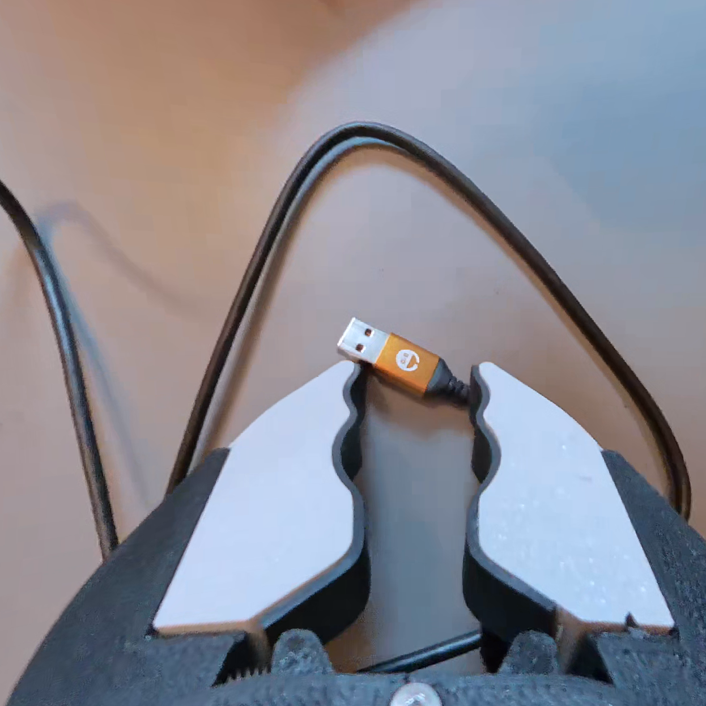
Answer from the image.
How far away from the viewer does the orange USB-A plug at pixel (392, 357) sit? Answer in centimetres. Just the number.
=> 13.8
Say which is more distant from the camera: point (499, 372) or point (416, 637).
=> point (416, 637)
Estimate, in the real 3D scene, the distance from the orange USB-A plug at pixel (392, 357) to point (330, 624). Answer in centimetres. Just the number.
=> 8.1
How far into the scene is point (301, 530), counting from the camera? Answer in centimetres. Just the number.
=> 7.5
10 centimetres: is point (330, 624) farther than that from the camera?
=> no
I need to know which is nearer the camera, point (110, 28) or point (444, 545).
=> point (444, 545)
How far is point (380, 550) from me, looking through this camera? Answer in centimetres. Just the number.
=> 14.2
